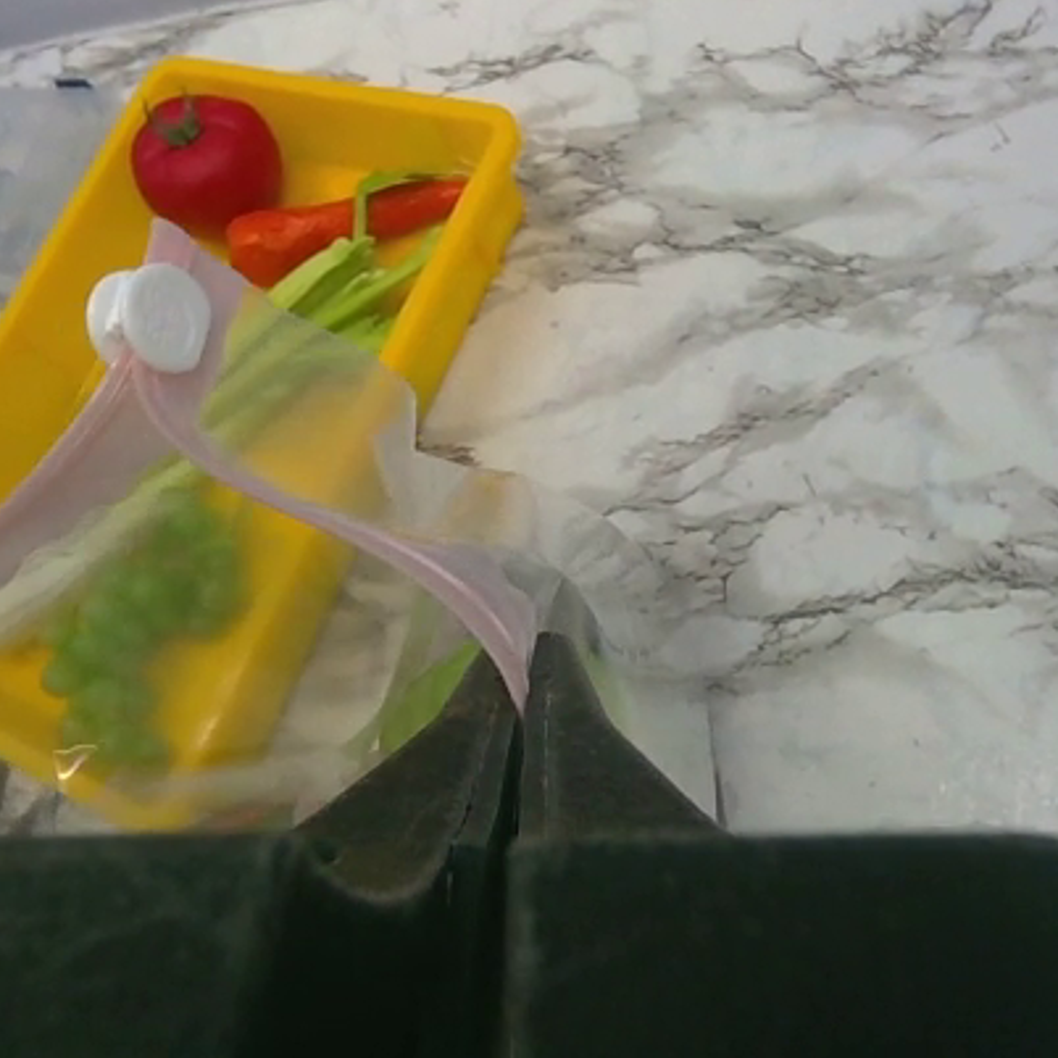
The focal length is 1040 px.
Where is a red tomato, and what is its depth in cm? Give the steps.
Position in the image: (203, 151)
Edges: (140, 193), (267, 129)
Apparent size = √((267 − 140)² + (193 − 129)²) = 142 px
Physical size ≈ 7.7 cm
Distance from the camera = focal length × physical size ÷ apparent size = 1040 × 7.7 ÷ 142 = 56.4 cm
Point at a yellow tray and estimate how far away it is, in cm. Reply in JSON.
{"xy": [227, 688], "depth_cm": 48.1}
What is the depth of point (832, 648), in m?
0.431
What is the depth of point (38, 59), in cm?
73.0
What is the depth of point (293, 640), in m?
0.490
